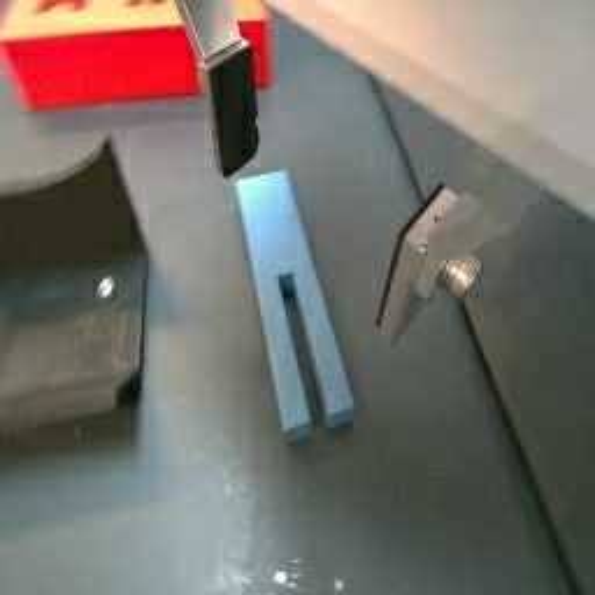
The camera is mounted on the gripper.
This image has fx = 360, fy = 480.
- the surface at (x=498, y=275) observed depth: 22 centimeters
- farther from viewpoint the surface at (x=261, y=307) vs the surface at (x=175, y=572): the surface at (x=261, y=307)
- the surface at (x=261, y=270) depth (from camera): 23 centimeters
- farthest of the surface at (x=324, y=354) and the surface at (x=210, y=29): the surface at (x=324, y=354)
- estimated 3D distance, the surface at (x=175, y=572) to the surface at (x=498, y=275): 22 centimeters
